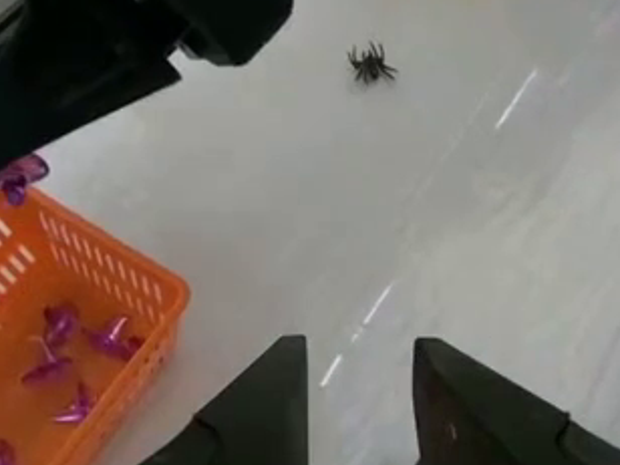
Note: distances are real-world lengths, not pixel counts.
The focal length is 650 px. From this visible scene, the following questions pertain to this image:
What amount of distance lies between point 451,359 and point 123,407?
9.02 inches

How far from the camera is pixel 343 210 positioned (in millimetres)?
363

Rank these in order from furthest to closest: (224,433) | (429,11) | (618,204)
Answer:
(429,11) → (618,204) → (224,433)

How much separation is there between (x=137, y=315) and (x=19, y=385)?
0.215 ft

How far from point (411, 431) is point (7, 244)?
215 millimetres

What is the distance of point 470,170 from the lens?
375 millimetres

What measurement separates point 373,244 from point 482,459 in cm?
27.8

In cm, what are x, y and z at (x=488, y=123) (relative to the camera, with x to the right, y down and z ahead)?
(10.6, -6.4, 39.0)

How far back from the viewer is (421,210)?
1.188ft

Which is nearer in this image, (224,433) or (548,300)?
(224,433)

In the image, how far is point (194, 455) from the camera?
66 mm

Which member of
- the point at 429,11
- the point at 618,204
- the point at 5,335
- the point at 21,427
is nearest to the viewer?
the point at 21,427

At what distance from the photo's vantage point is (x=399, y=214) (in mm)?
361

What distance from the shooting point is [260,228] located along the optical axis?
0.357 metres

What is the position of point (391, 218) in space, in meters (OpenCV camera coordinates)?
(0.045, -0.007, 0.359)

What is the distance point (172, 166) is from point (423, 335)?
0.171 m

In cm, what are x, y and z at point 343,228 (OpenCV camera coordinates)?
(1.8, -0.2, 35.7)

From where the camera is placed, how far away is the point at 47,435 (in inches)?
11.77

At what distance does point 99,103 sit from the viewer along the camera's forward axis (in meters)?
0.201

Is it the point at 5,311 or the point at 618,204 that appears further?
the point at 618,204

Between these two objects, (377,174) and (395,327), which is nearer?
(395,327)

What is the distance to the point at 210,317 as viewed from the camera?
0.333 metres

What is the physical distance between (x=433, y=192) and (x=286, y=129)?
0.094 m
